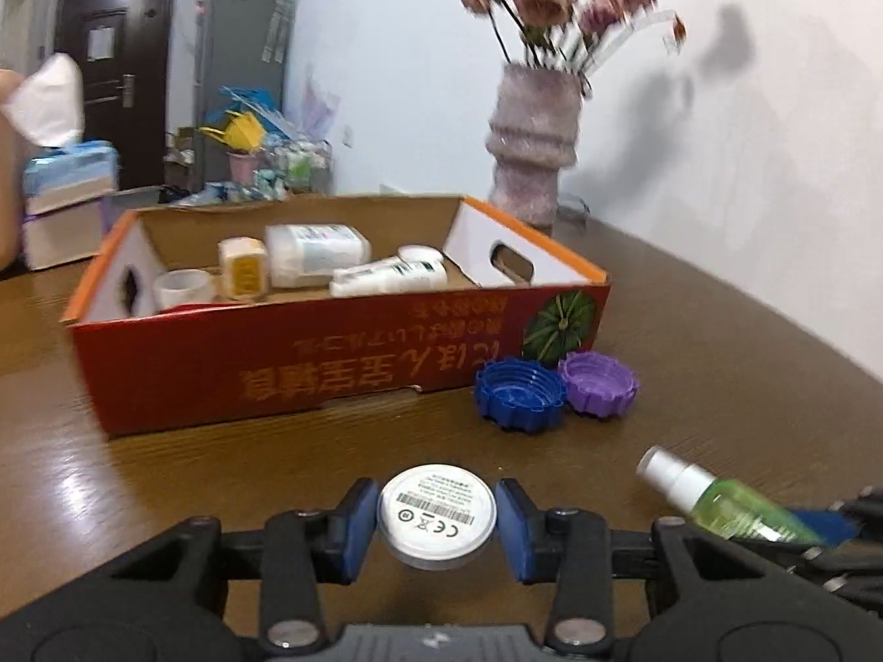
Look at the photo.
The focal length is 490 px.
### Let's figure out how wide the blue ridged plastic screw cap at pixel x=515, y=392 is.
5.2 centimetres

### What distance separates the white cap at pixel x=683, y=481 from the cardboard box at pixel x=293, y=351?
20.7 centimetres

